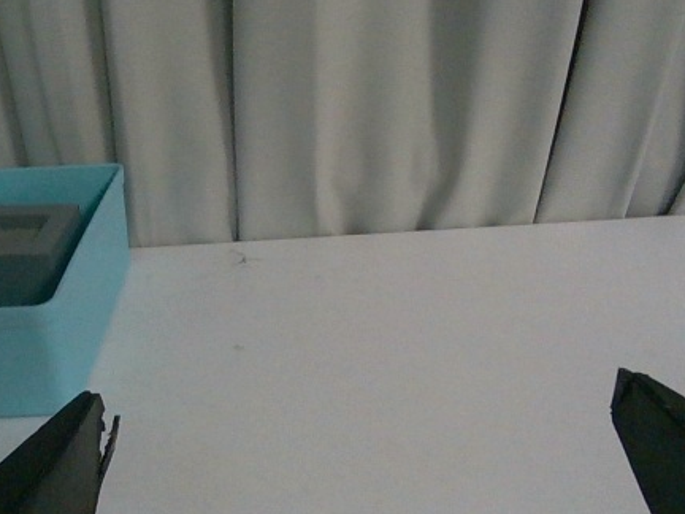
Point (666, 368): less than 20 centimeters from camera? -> No.
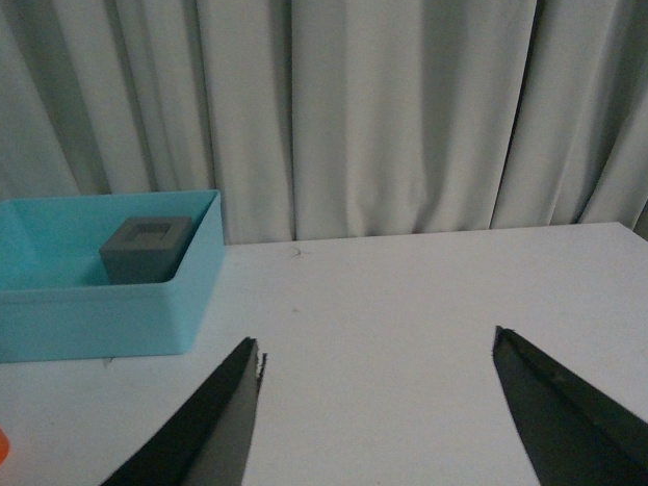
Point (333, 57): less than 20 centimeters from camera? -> No.
